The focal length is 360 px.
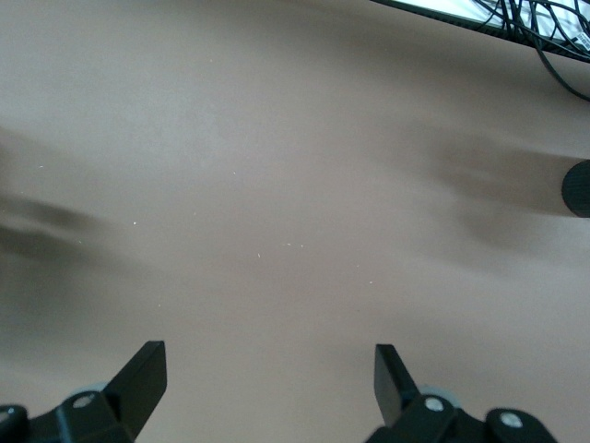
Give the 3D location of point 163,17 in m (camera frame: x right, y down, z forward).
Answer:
(-0.222, -0.342, 0.587)

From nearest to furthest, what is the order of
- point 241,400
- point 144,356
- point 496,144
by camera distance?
point 144,356 → point 496,144 → point 241,400

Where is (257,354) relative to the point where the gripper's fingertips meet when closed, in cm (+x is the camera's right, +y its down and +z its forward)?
(-5.8, 16.8, 45.1)

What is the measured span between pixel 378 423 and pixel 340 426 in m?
0.066

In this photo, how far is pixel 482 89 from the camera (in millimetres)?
576

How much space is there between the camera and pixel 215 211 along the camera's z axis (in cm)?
60.3

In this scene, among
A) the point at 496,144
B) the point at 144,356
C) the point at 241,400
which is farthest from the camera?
the point at 241,400

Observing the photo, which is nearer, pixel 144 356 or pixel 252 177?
pixel 144 356

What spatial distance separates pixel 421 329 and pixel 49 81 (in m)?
0.759

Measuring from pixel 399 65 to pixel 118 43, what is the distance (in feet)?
1.537

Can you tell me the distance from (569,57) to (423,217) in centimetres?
35.5

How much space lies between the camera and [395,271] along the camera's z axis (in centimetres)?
59.8

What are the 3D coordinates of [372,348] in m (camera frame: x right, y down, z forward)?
(0.129, 0.214, 0.607)

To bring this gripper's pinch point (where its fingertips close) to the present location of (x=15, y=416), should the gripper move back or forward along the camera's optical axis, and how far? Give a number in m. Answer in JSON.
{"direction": "back", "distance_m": 0.064}

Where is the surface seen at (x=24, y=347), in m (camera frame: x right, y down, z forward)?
(-0.485, 0.221, 0.628)

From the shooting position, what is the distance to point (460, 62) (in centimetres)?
57.5

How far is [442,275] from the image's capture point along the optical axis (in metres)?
0.595

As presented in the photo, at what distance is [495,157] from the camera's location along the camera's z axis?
58.1 centimetres

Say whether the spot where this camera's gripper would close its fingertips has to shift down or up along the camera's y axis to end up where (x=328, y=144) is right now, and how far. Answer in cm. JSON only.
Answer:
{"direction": "up", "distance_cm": 18.9}

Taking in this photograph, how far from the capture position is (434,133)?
0.582 metres

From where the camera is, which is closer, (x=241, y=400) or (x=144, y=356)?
(x=144, y=356)

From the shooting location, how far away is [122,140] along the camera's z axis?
0.601 meters

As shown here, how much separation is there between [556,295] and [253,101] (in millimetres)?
599

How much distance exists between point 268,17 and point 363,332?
54.7cm

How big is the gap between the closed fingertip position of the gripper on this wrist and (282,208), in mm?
443

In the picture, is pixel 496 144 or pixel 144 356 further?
pixel 496 144

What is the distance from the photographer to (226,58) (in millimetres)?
587
